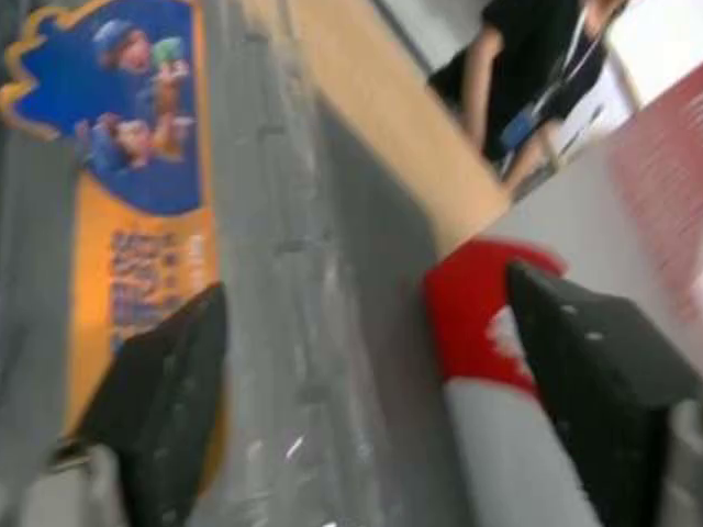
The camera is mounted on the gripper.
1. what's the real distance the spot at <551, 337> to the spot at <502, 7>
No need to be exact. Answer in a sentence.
The spot at <502, 7> lies at a distance from the spot at <551, 337> of about 1866 mm.
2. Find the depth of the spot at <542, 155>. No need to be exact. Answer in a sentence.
The camera sees the spot at <542, 155> at a depth of 1904 mm.
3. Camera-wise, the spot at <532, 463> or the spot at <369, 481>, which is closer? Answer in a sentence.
Of the spot at <532, 463> and the spot at <369, 481>, the shallower in depth is the spot at <369, 481>.
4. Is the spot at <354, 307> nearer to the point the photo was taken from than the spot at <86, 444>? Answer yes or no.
no
